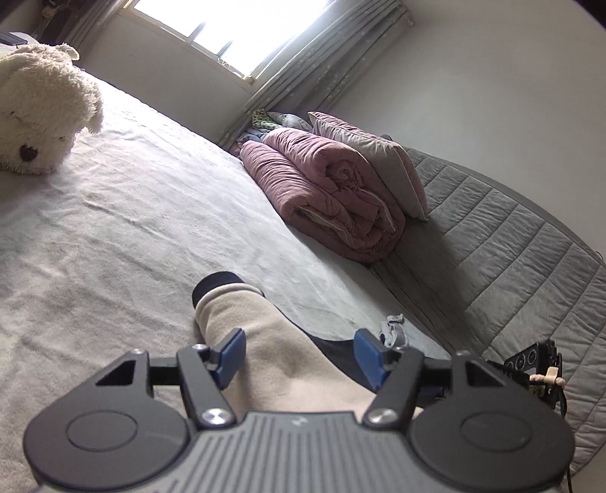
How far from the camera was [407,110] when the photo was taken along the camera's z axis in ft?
5.014

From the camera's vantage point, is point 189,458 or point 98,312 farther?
point 98,312

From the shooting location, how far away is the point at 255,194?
2.637 feet

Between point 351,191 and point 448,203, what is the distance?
1.583 ft

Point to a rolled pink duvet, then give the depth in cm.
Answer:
(333, 197), 85.3 cm

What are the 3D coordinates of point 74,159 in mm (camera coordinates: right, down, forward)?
(-282, -136, 254)

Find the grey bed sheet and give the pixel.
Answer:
(144, 228)

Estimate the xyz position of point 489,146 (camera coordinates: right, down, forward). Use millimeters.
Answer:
(907, -573, 1029)

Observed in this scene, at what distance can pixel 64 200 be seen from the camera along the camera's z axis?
0.192 meters

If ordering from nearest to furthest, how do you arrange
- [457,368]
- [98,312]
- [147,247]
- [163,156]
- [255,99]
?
[457,368] < [98,312] < [147,247] < [163,156] < [255,99]

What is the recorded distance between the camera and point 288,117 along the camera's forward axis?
1658mm

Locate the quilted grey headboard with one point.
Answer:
(511, 258)

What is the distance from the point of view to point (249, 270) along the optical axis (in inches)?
14.36

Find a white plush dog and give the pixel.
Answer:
[34, 110]

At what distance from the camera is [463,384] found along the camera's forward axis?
0.068 metres

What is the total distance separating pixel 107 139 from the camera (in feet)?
1.223

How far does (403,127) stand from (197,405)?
1.822m

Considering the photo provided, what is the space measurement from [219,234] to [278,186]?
50.0 cm

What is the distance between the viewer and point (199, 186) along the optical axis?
0.520m

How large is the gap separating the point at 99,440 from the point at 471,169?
140.7cm
